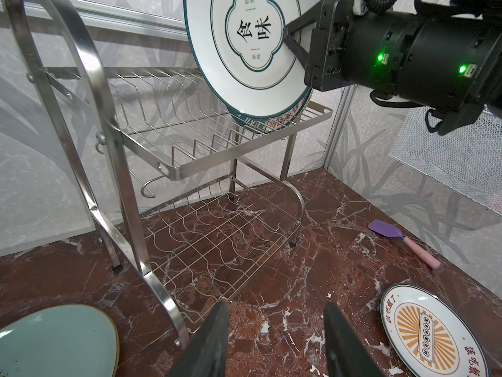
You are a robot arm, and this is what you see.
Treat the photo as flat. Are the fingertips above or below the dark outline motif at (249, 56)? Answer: Below.
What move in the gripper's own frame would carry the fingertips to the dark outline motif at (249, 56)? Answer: 1.5 in to the left, 4.3 in up, 11.3 in forward.
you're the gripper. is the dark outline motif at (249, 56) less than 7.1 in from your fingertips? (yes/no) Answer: No.
